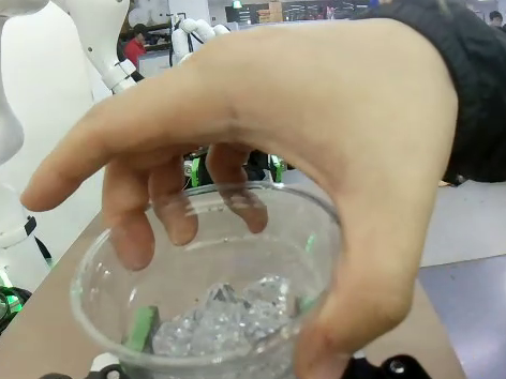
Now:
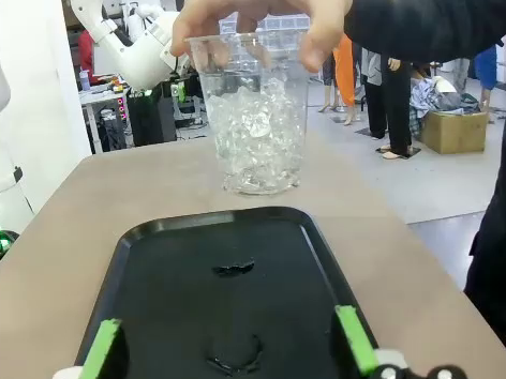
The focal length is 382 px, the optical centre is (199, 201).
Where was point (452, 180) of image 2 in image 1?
[503, 213]
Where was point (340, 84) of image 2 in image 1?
hidden
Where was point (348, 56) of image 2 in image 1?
hidden
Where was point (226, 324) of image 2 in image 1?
out of view
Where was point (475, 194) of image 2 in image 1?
out of view
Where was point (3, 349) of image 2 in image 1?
out of view
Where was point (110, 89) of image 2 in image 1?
hidden
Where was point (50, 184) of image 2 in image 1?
[84, 208]
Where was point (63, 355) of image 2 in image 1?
out of view
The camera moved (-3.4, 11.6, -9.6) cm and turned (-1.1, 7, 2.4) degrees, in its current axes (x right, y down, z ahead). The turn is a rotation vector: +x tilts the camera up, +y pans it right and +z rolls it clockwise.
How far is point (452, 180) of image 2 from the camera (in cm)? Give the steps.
In image 1: (503, 213)
Lens distortion: too large to triangulate
Depth by eye ≈ 251.3 cm
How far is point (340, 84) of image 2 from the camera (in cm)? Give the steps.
In image 1: hidden, so can't triangulate
Depth by eye ≈ 385.7 cm
